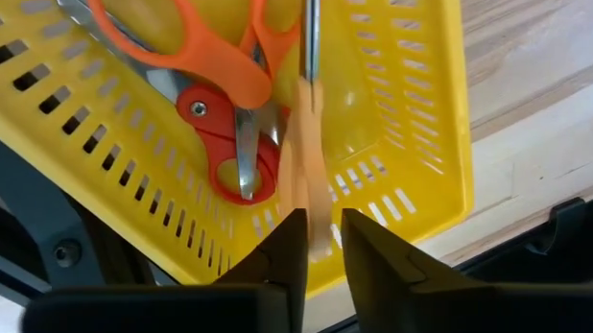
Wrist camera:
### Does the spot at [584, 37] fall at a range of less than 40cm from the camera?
Yes.

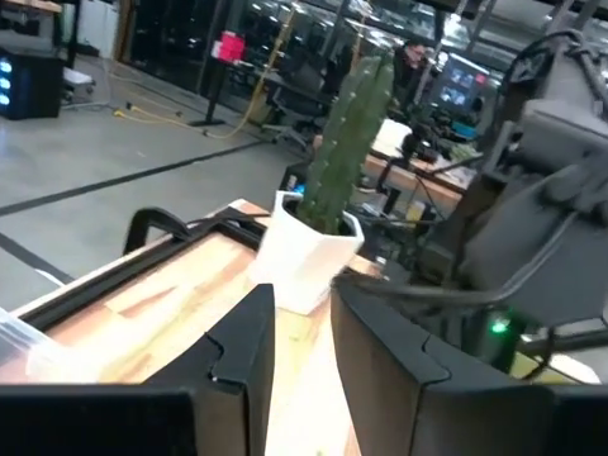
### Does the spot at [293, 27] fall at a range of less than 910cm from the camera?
Yes.

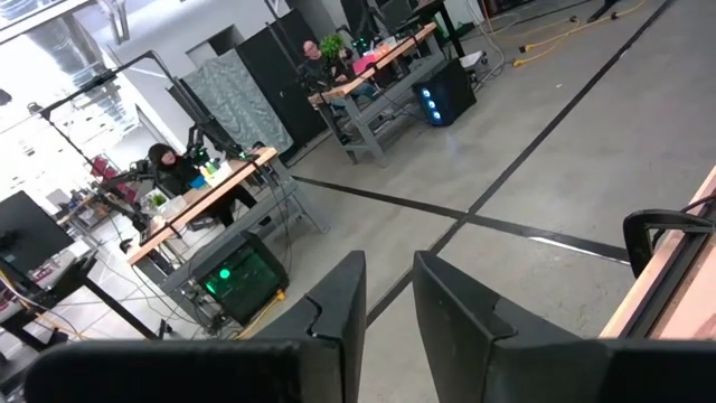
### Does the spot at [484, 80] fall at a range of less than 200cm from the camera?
No.

